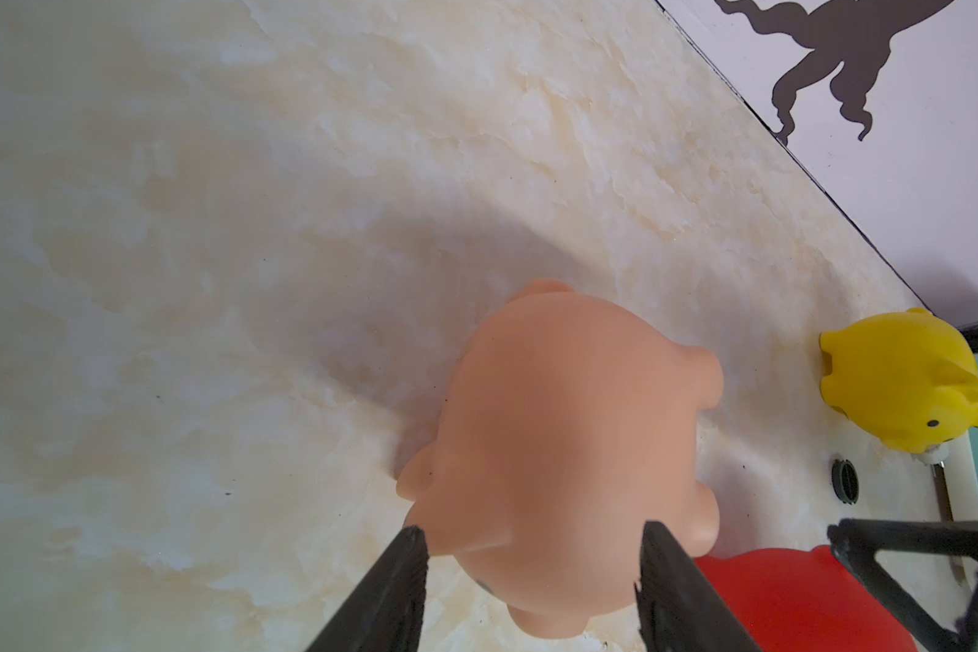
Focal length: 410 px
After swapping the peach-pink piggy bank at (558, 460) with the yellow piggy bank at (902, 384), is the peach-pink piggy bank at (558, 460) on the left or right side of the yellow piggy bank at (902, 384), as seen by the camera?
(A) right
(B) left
(A)
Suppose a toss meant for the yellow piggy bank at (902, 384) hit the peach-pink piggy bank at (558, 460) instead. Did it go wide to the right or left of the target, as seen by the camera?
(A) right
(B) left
(B)
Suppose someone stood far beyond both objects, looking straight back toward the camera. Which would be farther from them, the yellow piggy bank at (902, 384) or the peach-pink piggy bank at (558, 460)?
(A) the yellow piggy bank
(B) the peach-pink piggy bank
(B)
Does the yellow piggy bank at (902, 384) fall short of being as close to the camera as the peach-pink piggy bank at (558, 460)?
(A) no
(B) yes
(B)
